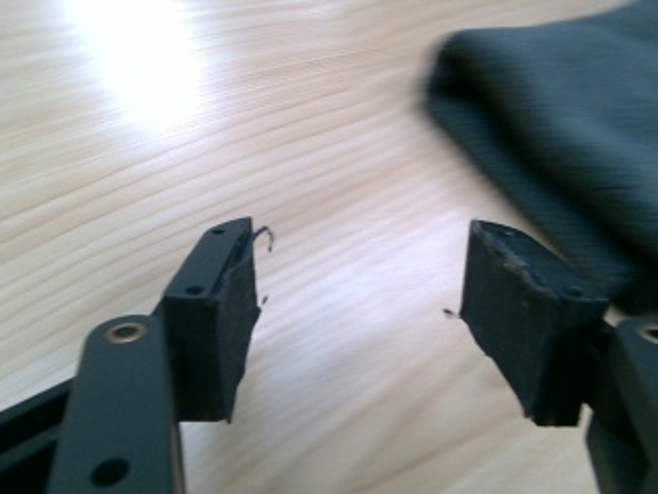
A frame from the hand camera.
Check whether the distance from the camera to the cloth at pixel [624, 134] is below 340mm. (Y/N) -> Y
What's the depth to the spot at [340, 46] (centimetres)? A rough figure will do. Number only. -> 22
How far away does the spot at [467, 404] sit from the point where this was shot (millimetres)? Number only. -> 126
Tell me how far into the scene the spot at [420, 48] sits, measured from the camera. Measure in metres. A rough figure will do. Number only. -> 0.22
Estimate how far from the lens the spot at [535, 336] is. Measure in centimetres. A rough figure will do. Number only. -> 8
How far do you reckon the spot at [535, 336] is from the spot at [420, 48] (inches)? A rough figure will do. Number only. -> 7
